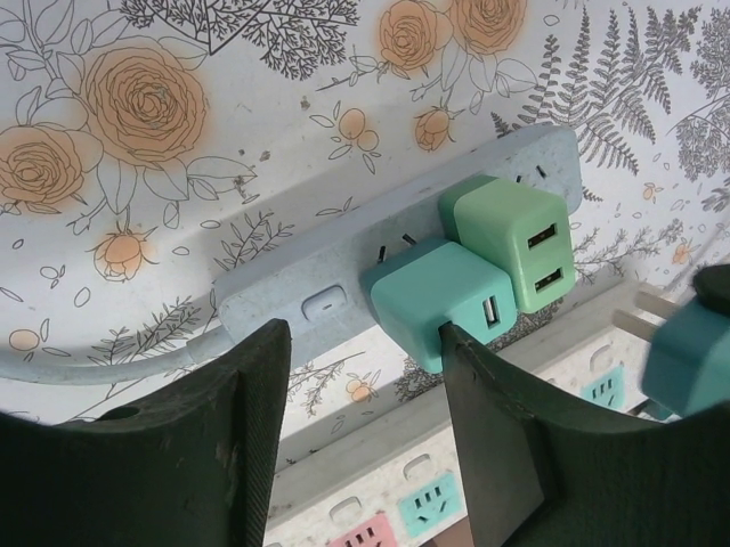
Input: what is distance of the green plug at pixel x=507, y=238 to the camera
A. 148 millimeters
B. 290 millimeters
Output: A. 148 millimeters
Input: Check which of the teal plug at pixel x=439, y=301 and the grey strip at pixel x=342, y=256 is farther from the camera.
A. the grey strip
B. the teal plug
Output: A. the grey strip
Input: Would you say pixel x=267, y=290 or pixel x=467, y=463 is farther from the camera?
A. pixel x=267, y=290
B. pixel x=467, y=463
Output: A. pixel x=267, y=290
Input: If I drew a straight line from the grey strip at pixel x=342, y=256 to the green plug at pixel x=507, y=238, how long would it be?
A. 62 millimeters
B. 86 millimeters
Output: A. 62 millimeters
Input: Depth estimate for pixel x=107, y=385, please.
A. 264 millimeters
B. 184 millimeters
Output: B. 184 millimeters
